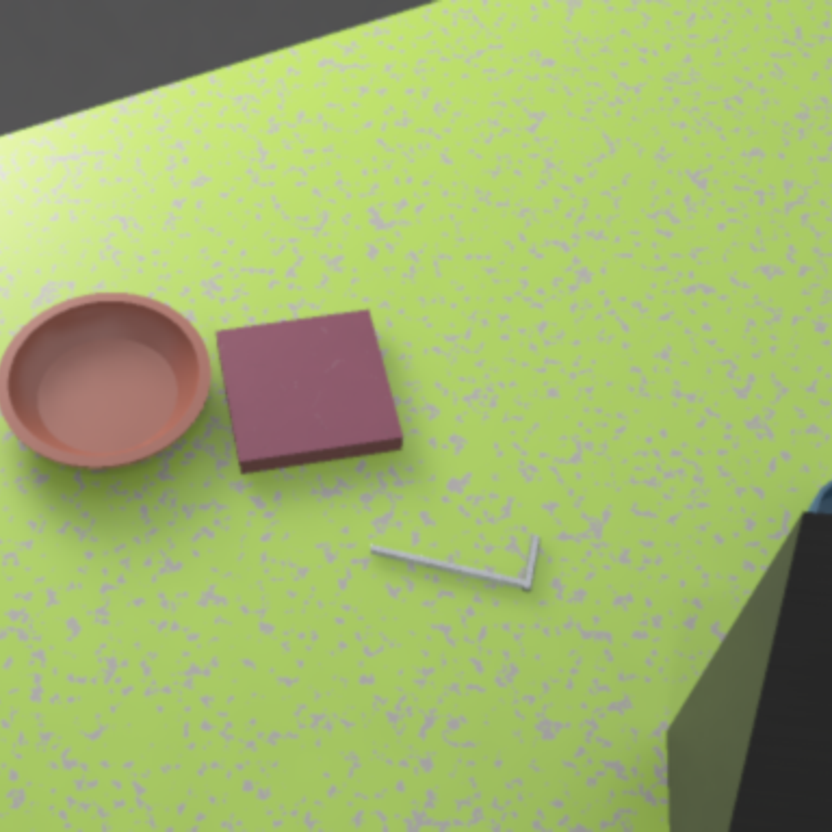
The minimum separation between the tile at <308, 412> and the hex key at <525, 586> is 4.0 cm.
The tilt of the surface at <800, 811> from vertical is 34°.
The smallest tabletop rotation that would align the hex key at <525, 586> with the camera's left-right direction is 12°.
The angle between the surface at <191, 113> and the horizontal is 0°.
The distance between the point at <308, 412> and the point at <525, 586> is 10.6 cm.
